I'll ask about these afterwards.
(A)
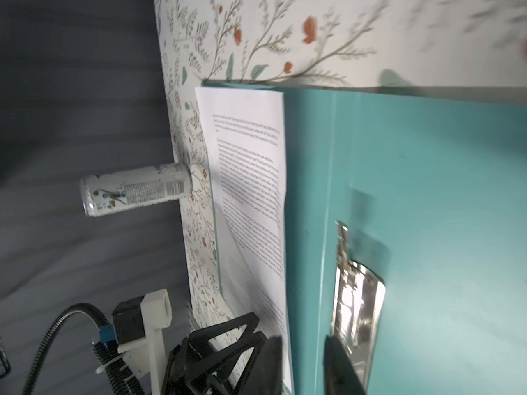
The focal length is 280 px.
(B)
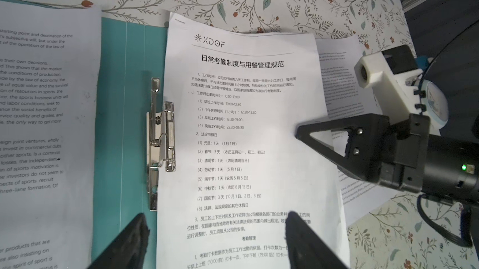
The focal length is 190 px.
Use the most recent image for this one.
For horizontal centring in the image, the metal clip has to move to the right.
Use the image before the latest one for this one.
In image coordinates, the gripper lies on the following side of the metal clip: left.
